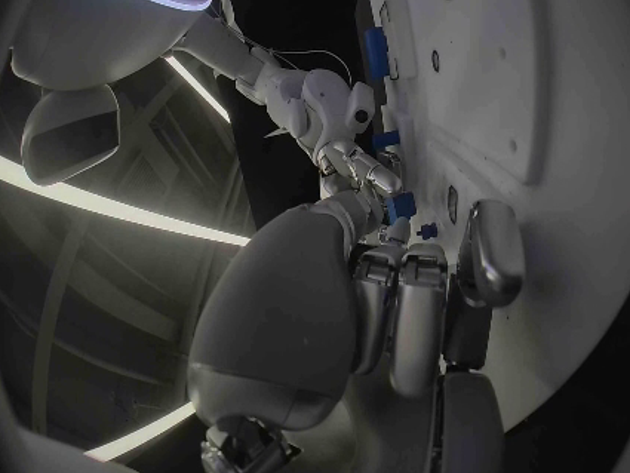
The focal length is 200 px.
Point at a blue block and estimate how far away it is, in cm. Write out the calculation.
Pixel: (375, 43)
Edges: (374, 29), (379, 79)
Apparent size = sqrt((379 - 374)^2 + (79 - 29)^2) = 50 px
Physical size ≈ 5.4 cm
Depth = focal length * physical size / apparent size = 200 * 5.4 / 50 = 21.6 cm
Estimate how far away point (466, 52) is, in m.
0.075
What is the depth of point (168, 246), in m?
1.897
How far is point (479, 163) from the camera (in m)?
0.101
